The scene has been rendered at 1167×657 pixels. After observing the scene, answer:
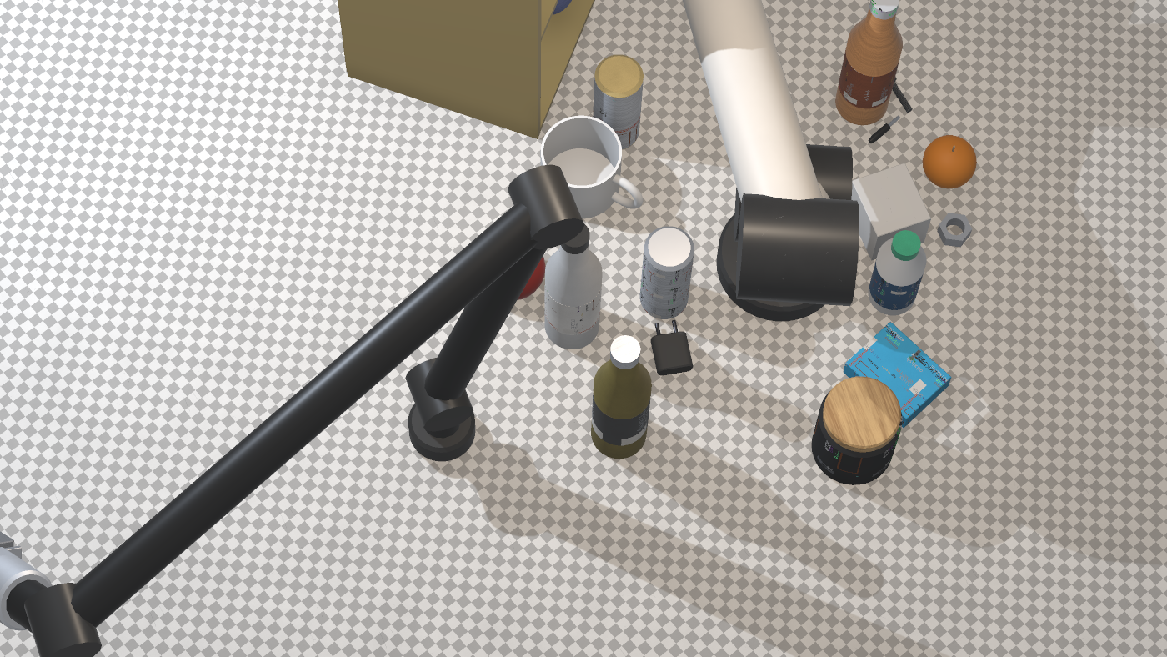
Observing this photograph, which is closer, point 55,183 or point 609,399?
point 609,399

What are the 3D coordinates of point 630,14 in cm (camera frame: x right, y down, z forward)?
(5.4, -36.1, 322.1)

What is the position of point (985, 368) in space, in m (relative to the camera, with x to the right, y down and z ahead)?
(0.438, 0.044, 3.053)

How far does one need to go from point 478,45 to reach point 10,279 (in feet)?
1.90

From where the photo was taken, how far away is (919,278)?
3.01m

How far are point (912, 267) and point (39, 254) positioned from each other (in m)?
0.95

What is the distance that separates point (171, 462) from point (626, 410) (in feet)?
1.65

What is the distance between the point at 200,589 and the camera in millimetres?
2938

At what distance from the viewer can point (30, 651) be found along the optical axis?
2.91 m

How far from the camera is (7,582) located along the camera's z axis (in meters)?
2.54

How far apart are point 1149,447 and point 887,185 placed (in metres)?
0.40

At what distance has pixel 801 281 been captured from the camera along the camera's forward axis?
2775mm

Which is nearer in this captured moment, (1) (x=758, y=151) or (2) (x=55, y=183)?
(1) (x=758, y=151)

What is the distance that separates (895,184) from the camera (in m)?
3.07

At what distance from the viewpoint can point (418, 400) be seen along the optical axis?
9.503ft

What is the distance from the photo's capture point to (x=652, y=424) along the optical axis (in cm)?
302.0

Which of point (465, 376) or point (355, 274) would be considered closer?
point (465, 376)
